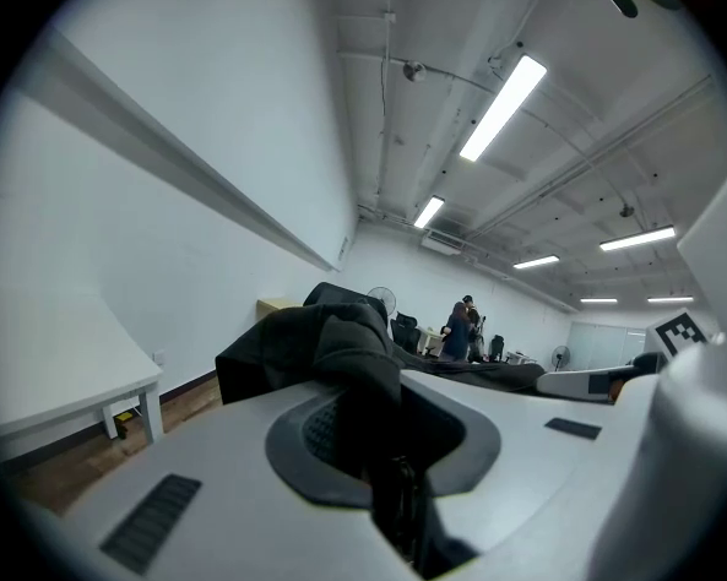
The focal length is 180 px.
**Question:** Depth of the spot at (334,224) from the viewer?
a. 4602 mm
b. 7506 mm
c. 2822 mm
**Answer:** c.

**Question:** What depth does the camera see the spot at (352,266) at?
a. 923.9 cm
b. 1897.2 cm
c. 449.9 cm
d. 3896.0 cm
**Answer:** c.

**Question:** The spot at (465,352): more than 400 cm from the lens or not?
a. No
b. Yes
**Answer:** a.

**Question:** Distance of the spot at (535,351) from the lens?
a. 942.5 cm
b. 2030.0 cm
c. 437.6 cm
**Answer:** c.

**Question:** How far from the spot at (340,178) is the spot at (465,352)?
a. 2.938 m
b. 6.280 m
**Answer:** a.

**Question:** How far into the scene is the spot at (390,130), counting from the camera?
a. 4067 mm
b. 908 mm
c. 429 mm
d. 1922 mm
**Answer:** d.

